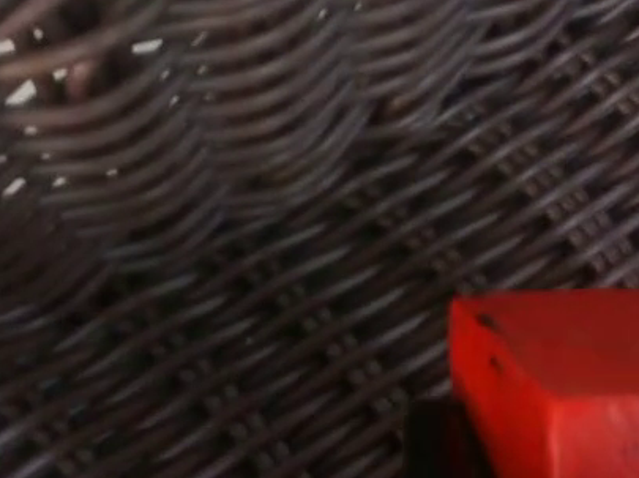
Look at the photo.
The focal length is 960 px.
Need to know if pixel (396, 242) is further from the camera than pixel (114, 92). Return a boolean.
True
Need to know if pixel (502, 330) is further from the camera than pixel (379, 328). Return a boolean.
False
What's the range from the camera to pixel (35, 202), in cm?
12.7 centimetres.
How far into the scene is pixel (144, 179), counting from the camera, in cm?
13.6 centimetres.
